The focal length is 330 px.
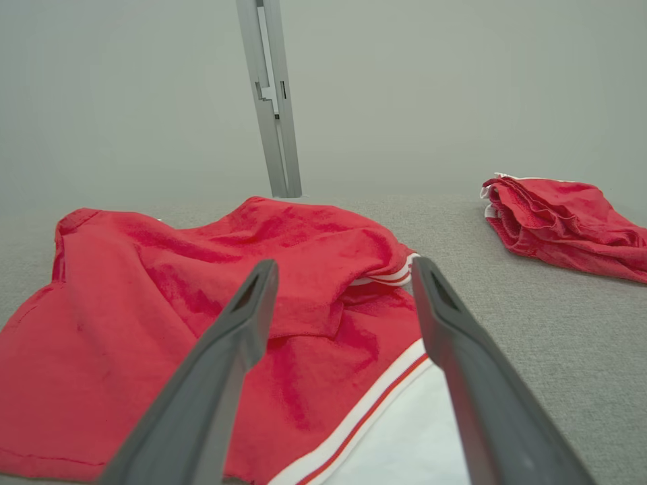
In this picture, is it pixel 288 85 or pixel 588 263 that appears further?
pixel 288 85

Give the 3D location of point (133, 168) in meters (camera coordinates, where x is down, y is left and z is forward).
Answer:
(-0.188, 0.485, 0.848)

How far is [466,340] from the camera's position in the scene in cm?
7.6

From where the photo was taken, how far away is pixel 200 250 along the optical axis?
349mm

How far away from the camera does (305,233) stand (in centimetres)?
33.6

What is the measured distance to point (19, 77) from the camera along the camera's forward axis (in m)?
0.753

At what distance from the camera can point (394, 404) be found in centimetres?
20.0

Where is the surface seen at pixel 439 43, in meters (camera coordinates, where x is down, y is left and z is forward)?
(-0.386, -0.225, 0.631)

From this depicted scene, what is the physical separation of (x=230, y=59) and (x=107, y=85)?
0.301 metres

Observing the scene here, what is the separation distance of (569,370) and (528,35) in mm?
654

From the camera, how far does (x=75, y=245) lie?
333 millimetres

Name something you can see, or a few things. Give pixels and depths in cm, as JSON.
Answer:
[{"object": "garment", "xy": [170, 310], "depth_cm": 26.3}]

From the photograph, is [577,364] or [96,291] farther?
[96,291]

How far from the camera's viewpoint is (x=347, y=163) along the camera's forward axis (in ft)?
2.553

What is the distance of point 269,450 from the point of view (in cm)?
18.5

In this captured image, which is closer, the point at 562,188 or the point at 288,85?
the point at 562,188

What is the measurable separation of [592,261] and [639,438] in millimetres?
158

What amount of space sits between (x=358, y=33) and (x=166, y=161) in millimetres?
538
